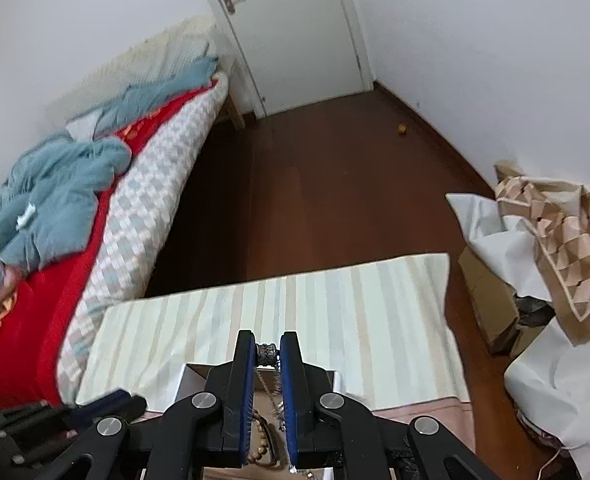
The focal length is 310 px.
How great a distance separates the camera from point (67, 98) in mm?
1785

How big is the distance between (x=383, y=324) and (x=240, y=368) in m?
0.322

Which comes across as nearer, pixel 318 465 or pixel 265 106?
pixel 318 465

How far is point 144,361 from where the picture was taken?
418mm

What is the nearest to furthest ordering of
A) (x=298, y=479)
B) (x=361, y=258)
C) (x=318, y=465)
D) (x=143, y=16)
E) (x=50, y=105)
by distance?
(x=318, y=465) < (x=298, y=479) < (x=361, y=258) < (x=143, y=16) < (x=50, y=105)

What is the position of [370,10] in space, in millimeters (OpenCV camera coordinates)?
(505, -1425, 1485)

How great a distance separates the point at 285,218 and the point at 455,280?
2.411 ft

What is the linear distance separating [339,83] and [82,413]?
7.946 ft

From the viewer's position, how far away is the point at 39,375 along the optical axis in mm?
375

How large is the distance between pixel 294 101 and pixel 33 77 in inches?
88.43

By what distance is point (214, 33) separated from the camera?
1.686 m

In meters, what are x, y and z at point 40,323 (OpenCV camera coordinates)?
(-0.520, 0.164, 0.457)

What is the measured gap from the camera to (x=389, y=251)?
1.046 metres

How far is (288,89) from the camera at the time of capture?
2.134 meters

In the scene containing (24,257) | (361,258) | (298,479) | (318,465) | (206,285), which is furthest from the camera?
(206,285)

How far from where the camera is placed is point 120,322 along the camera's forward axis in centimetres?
49.1

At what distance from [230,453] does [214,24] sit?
89.12 inches

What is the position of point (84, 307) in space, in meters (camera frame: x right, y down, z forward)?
(-0.418, 0.129, 0.499)

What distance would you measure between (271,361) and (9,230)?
1.115m

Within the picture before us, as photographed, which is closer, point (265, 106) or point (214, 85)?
point (214, 85)

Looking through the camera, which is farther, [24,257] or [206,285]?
[206,285]

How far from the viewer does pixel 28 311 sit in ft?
1.629

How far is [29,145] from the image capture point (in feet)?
6.471
